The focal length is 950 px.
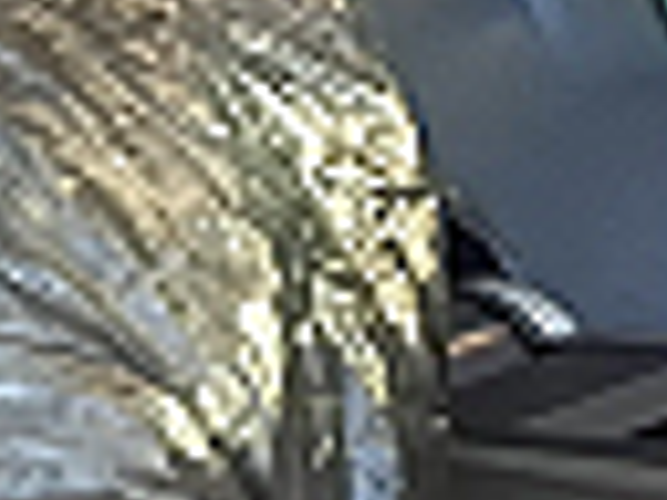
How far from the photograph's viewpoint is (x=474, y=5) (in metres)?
0.59

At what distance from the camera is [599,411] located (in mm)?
304

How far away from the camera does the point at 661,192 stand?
2.043 ft

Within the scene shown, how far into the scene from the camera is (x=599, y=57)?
62.8 cm

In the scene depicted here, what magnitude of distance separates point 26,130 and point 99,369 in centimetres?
4.5

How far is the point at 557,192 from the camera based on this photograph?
586mm

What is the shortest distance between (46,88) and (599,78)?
51.7 cm

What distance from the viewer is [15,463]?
0.387ft

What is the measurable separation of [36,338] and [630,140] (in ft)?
1.79

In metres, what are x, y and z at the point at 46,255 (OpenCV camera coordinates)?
(-0.042, 0.001, 0.135)

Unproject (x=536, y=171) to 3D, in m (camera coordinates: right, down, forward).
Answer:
(0.113, -0.045, 0.584)

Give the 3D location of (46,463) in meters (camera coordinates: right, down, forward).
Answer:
(-0.037, 0.028, 0.119)

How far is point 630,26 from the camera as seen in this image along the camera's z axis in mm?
645

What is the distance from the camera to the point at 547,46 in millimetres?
611

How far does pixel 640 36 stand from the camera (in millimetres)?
647
